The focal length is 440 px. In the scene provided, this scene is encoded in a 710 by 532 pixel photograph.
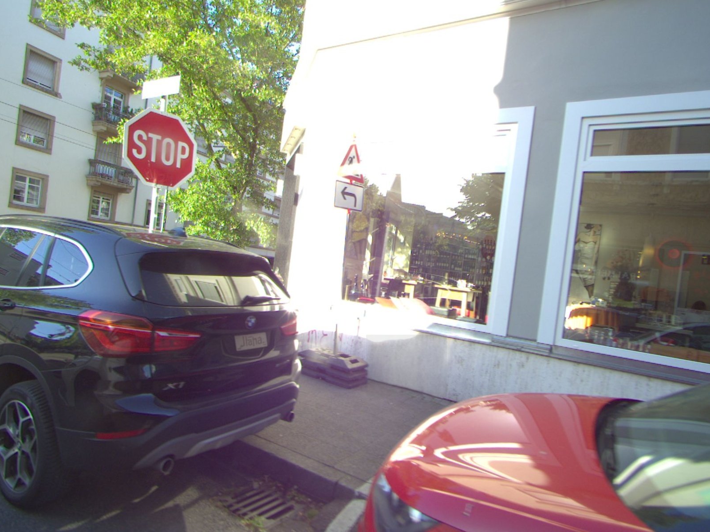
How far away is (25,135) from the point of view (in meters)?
24.0

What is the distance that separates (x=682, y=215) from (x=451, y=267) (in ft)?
23.8

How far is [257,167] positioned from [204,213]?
7.83 ft

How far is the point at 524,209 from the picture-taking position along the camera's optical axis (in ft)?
16.1

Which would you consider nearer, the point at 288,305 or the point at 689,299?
the point at 288,305

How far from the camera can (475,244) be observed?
14.6 m

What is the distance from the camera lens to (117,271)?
7.94 feet

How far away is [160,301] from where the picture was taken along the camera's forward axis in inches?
94.5

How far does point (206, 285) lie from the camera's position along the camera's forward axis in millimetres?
2721

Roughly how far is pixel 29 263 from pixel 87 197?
92.8 feet

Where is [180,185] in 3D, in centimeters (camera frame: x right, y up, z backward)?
(-221, 98, -557)

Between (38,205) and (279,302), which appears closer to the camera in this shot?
(279,302)

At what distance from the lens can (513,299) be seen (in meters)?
4.90

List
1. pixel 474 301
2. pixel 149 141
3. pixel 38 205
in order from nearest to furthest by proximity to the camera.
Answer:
pixel 149 141 < pixel 474 301 < pixel 38 205

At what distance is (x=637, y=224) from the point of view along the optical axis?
28.5 ft

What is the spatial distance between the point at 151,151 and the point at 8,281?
2.81m

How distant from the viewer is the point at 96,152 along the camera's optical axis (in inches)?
1069

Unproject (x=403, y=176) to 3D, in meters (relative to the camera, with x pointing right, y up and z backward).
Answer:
(0.64, 1.13, -5.77)

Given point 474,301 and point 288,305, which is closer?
point 288,305

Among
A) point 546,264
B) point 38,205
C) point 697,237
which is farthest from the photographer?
point 38,205

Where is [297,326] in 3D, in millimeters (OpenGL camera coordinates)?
(-433, -439, -3280)

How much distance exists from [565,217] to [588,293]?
16.8ft

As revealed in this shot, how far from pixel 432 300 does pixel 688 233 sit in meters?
5.82
